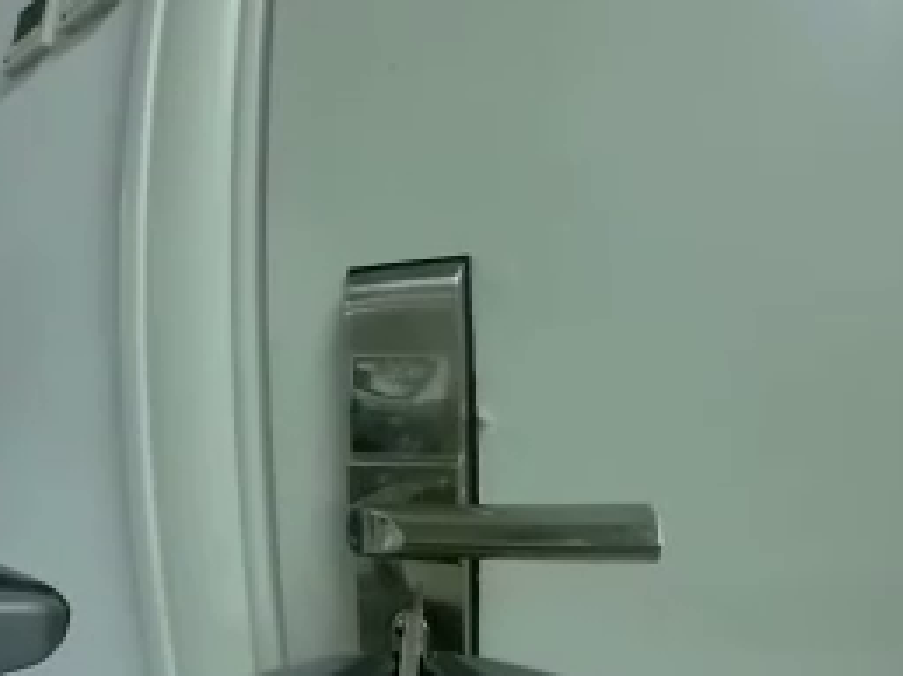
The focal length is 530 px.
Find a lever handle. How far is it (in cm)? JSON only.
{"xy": [379, 530], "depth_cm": 21.9}
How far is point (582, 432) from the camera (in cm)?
24.3
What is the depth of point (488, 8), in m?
0.24
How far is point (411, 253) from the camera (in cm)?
26.8
